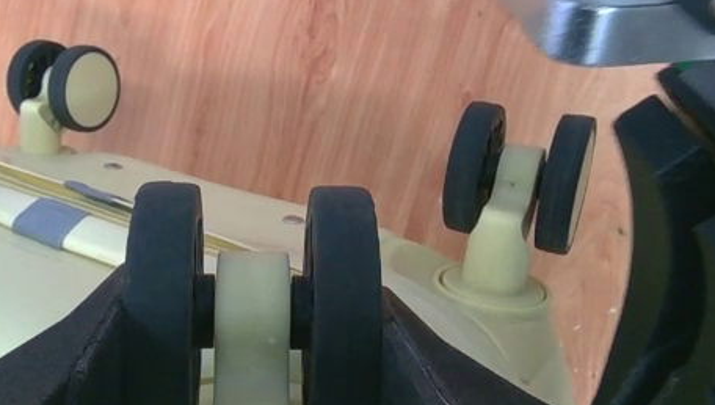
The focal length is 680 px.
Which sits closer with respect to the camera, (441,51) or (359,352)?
(359,352)

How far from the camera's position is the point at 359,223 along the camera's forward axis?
0.125 metres

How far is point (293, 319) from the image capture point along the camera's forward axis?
0.123 metres

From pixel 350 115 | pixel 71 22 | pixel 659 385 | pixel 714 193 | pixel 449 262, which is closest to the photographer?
pixel 714 193

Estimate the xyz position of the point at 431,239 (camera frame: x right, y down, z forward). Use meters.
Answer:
(0.045, 0.023, 0.432)

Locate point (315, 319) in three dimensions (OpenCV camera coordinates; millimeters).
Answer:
(-7, 20, 114)

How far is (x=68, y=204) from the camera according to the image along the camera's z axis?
0.268 m

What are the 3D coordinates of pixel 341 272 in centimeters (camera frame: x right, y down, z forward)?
(-0.3, 1.2, 11.9)

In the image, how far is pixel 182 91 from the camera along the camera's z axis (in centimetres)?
49.3

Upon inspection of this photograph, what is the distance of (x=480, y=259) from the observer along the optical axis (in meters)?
0.263

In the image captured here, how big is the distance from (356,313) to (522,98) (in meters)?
0.320

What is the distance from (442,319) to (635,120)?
0.108 meters

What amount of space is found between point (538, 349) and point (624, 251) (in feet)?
0.536

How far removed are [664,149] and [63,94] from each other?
0.302 metres

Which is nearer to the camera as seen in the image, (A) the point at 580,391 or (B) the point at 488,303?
(B) the point at 488,303

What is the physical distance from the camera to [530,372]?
0.800ft

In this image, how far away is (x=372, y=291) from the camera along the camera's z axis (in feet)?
0.386

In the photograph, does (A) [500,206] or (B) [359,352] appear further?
(A) [500,206]

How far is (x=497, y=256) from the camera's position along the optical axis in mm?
260

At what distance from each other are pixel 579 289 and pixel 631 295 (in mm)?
240

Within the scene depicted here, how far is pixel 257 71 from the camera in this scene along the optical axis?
472mm

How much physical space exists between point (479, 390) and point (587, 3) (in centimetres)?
5.2

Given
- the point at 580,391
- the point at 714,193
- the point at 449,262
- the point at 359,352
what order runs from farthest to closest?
the point at 580,391
the point at 449,262
the point at 714,193
the point at 359,352
